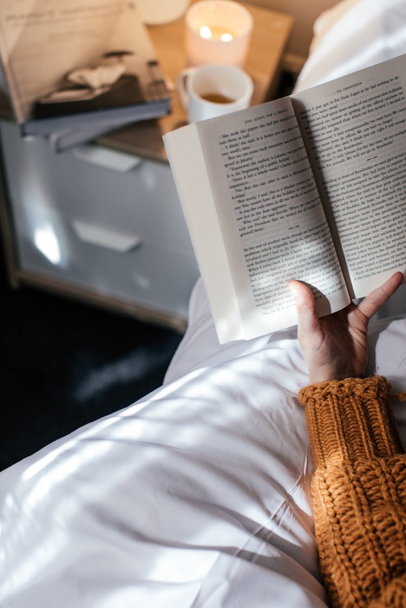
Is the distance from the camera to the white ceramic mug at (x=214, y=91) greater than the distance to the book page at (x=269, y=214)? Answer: Yes.
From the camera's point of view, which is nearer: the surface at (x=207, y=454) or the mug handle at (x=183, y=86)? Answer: The surface at (x=207, y=454).
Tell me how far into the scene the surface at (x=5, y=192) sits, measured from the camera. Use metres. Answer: 1.225 metres.
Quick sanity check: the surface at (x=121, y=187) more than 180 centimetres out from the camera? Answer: No.
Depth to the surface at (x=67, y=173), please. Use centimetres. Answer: 115.0 centimetres.
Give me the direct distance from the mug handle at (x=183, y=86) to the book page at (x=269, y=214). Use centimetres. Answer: 33.0 centimetres.
